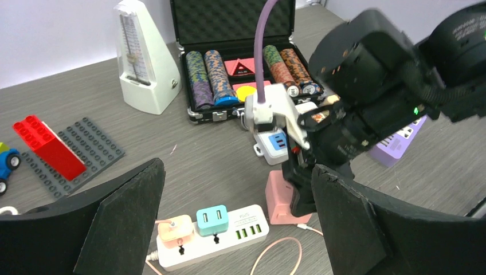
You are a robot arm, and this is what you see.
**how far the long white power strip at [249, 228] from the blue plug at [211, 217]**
about 6.9 cm

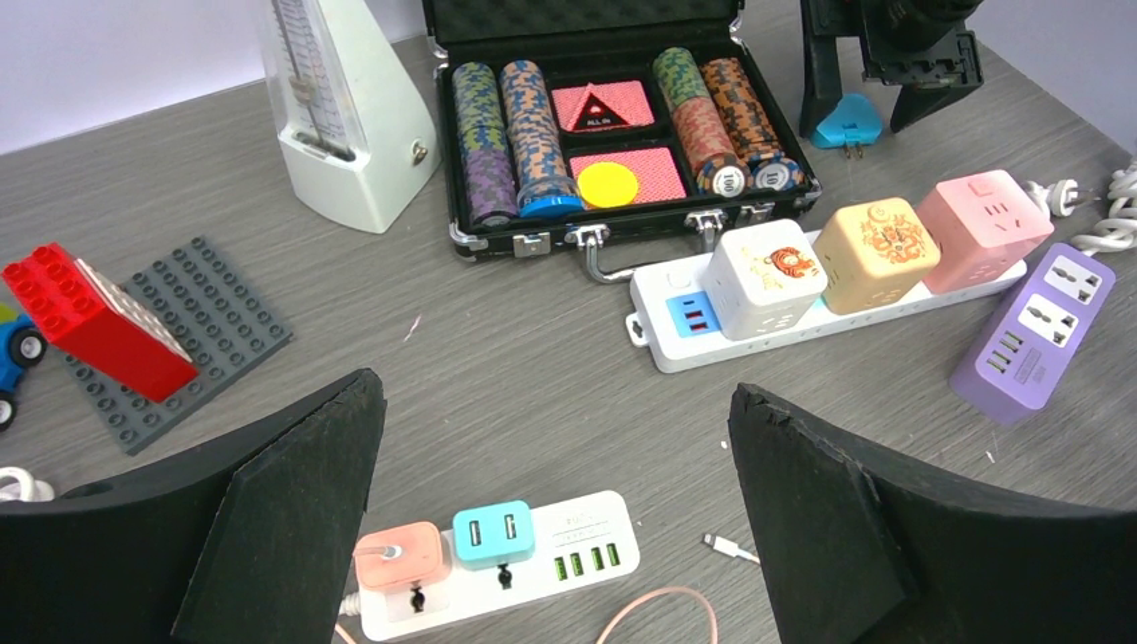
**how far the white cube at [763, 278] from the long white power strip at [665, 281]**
about 8.3 cm

